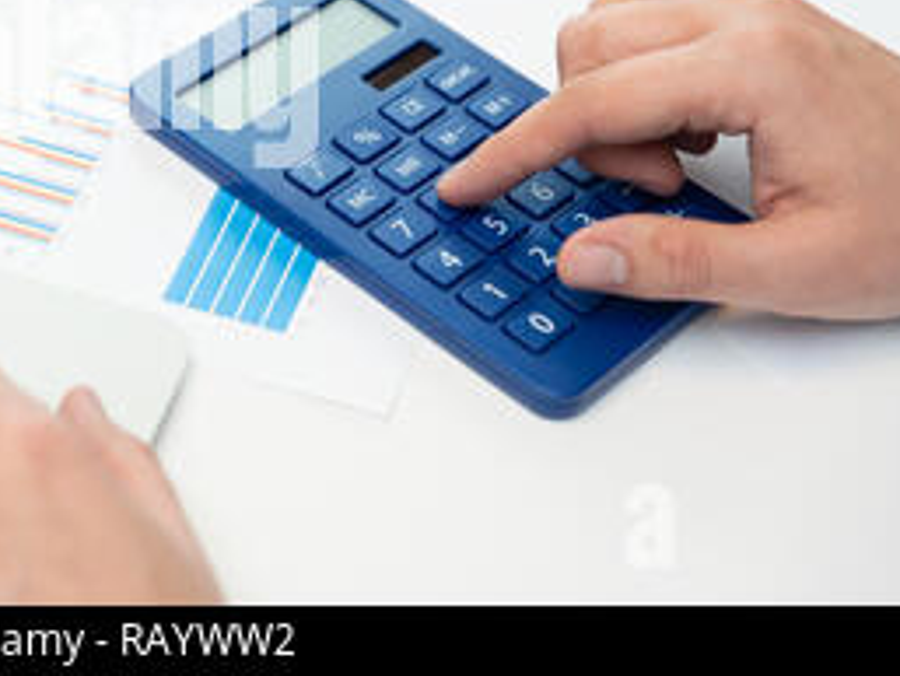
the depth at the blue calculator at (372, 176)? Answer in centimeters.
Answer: ~63.1cm
